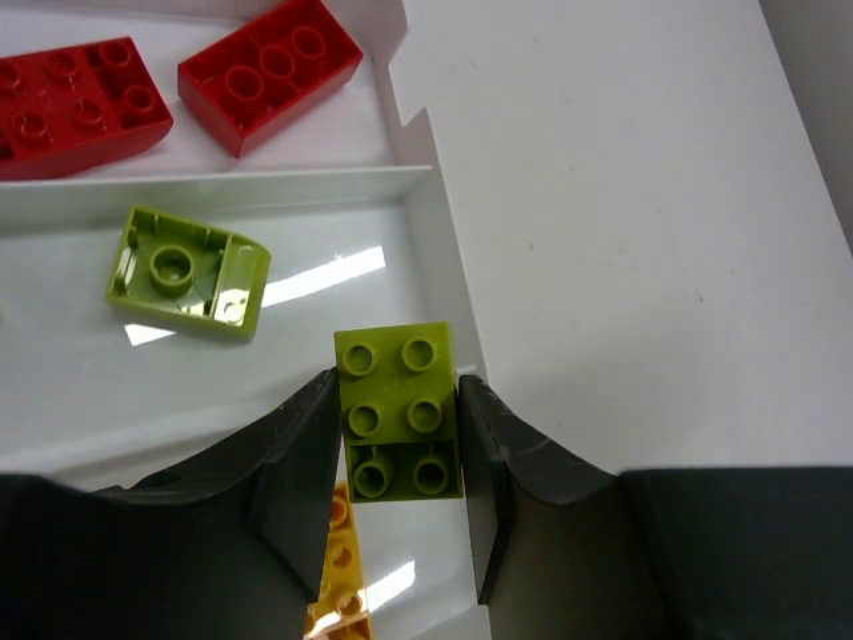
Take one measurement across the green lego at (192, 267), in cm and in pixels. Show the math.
Physical size ≈ 3.4 cm
Edge pixels: (176, 326), (204, 225)
Apparent size = √((204 − 176)² + (326 − 225)²) = 105 px
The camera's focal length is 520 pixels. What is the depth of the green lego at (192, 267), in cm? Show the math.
Depth = focal length × physical size / apparent size = 520 × 3.4 / 105 = 16.8 cm
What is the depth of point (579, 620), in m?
0.051
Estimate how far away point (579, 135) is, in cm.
28.6
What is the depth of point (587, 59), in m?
0.297
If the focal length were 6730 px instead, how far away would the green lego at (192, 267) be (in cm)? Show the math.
Depth = focal length × physical size / apparent size = 6730 × 3.4 / 105 = 217.9 cm
